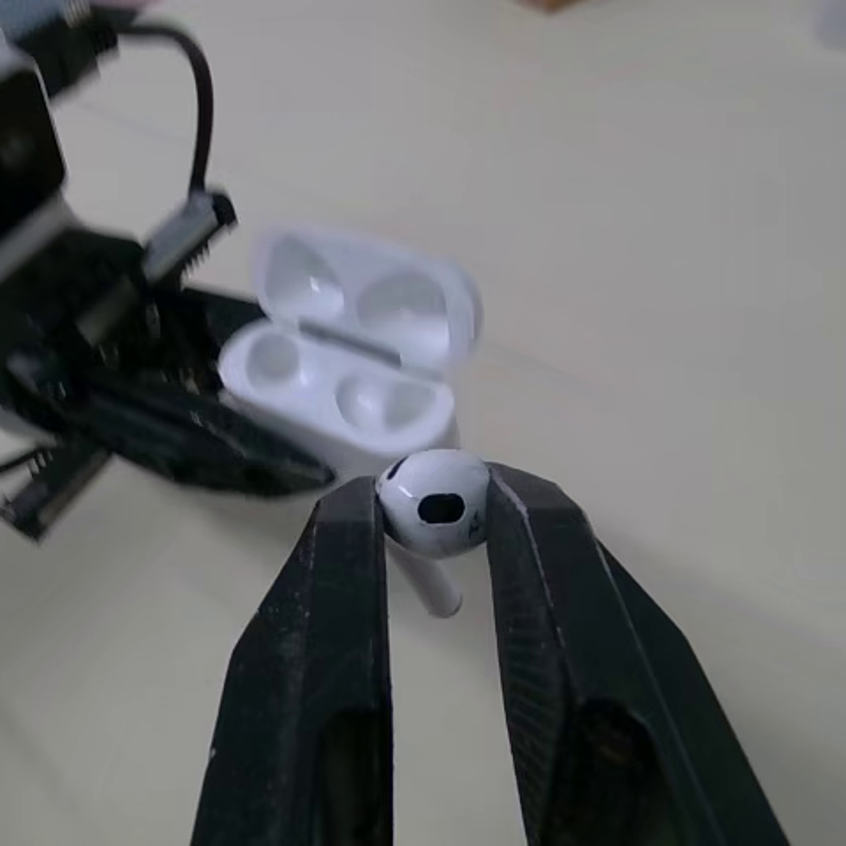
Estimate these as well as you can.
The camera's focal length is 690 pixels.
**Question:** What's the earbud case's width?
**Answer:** Edge to edge, the earbud case spans 4.4 centimetres.

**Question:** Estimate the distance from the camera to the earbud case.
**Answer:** The camera is separated from the earbud case by 13.7 centimetres.

